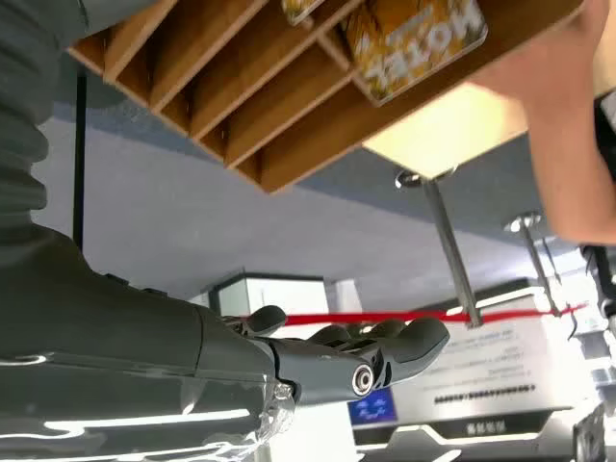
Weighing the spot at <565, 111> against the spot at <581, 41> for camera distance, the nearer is the spot at <581, 41>.
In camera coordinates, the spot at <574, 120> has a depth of 28 centimeters.
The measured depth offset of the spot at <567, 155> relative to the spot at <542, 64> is 6 centimeters.
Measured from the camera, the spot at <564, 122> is 28 centimeters away.
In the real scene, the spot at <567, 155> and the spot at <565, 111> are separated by 4 centimeters, point to point.
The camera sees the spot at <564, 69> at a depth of 25 centimeters.
